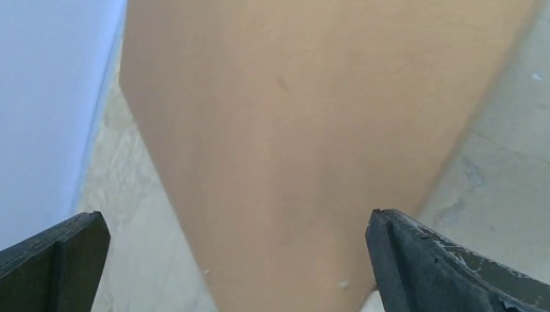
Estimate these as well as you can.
Any idea how far point column 485, row 268 is from point column 427, row 255?
A. 0.090 m
B. 0.017 m
C. 0.052 m
D. 0.030 m
B
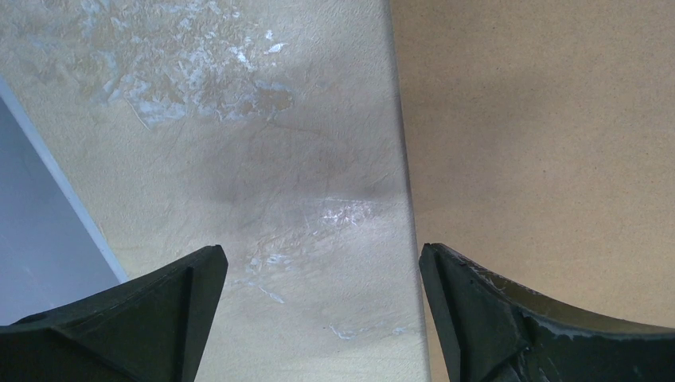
Any idea how far point column 556, row 104 is from point column 159, row 313?
A. 0.087 m
B. 0.176 m
C. 0.043 m
B
